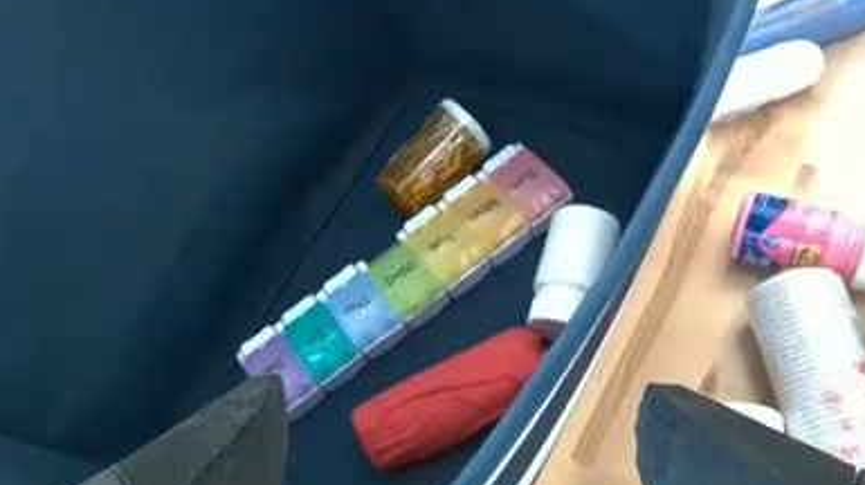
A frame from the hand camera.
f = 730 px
Operator: Is the red roll near (445, 398) within a 200 millimetres straight-line reach from the fingertips of the gripper?
A: No B: Yes
Robot: A
Operator: In image coordinates, must the red roll near (445, 398) move up or down to reach the rainbow organizer near (412, 275)?
A: up B: down
Robot: A
